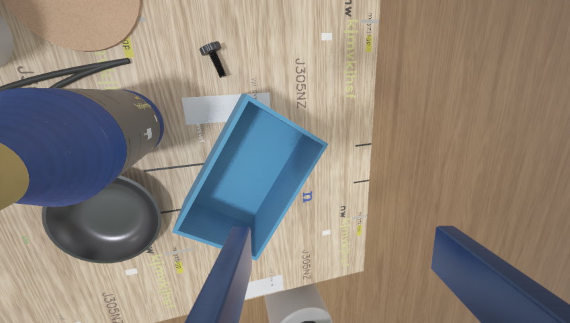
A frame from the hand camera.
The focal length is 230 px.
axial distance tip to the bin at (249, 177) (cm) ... 15.0
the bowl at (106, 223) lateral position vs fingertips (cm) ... left by 21.3
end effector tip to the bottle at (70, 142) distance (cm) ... 13.7
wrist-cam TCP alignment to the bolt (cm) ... left by 9.5; up by 11.8
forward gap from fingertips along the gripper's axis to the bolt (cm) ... 12.1
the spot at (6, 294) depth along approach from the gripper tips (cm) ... 9.9
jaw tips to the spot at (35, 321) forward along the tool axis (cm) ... 10.7
